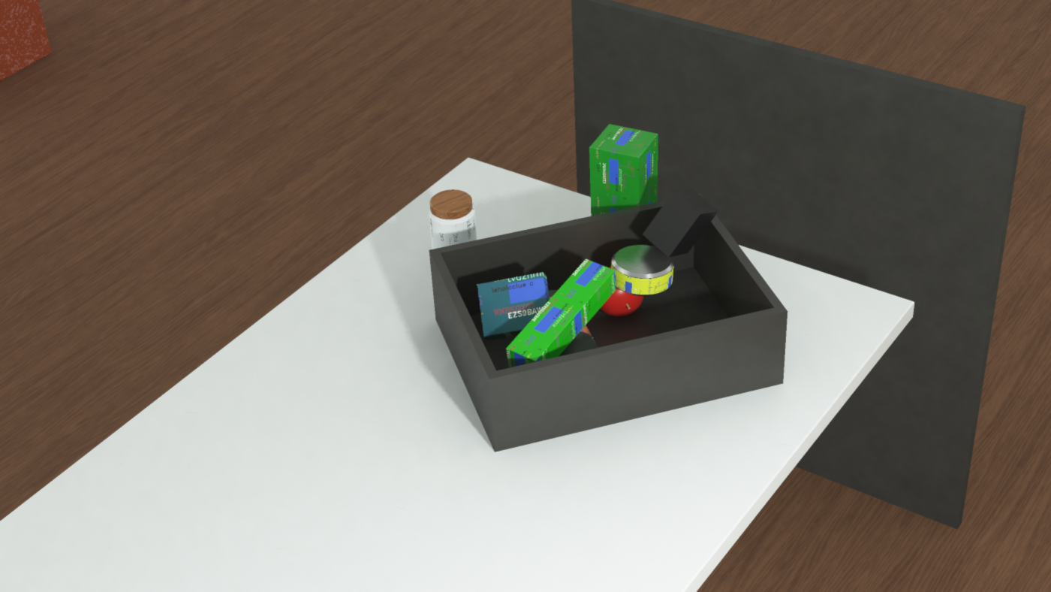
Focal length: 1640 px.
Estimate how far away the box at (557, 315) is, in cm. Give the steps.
Actual size: about 5.7 cm
Endpoints: (545, 304), (577, 333)
Size in pixels = sqrt((577 - 545)^2 + (333 - 304)^2) = 43 px
Distance = focal length * actual size / size in pixels = 1640 * 5.7 / 43 = 217.4 cm
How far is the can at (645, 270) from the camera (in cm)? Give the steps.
Actual size: about 7.8 cm
Endpoints: (615, 270), (673, 270)
Size in pixels = 673 - 615 = 58 px
Distance = focal length * actual size / size in pixels = 1640 * 7.8 / 58 = 220.6 cm
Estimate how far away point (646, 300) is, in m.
2.344
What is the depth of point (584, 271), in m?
2.188
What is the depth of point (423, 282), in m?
2.409
